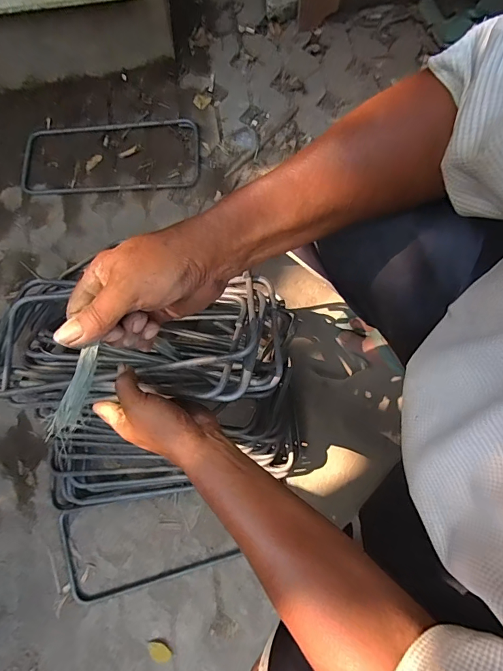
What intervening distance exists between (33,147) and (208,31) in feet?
1.426

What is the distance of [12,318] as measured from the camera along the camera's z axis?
0.522m

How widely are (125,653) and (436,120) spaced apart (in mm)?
769

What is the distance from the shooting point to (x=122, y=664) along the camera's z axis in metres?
0.586

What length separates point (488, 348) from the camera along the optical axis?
0.840 feet

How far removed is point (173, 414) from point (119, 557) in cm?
39.0

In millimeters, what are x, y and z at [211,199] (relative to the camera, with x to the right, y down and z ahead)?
(-77, -261, 758)

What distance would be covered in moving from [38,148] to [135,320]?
674 mm

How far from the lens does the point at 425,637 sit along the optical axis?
0.852ft

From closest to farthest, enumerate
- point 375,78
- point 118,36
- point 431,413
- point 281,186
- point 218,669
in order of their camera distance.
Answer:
point 281,186 → point 431,413 → point 218,669 → point 118,36 → point 375,78

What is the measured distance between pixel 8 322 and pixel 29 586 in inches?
16.52

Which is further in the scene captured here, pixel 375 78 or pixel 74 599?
pixel 375 78

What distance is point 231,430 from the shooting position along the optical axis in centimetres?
50.4

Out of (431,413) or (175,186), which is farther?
(175,186)

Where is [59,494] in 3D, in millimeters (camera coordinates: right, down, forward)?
(-302, 249, 619)

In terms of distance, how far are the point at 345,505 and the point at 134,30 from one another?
911mm

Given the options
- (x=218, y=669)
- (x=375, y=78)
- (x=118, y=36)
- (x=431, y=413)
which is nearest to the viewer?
(x=431, y=413)

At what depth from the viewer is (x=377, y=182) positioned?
0.290 metres

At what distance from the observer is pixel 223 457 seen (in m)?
0.368

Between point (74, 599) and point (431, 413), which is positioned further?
point (74, 599)

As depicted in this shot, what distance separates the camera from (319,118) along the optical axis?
0.783 meters

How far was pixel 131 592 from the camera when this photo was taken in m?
0.609

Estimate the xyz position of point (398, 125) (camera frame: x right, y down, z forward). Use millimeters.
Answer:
(105, -149, 279)
